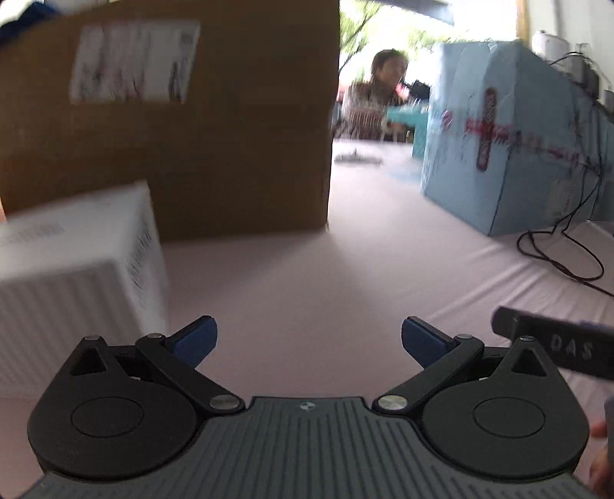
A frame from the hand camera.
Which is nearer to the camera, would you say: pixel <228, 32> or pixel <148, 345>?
Pixel <148, 345>.
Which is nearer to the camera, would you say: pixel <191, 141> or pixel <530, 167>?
Pixel <191, 141>.
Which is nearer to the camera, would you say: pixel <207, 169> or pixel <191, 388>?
Pixel <191, 388>.
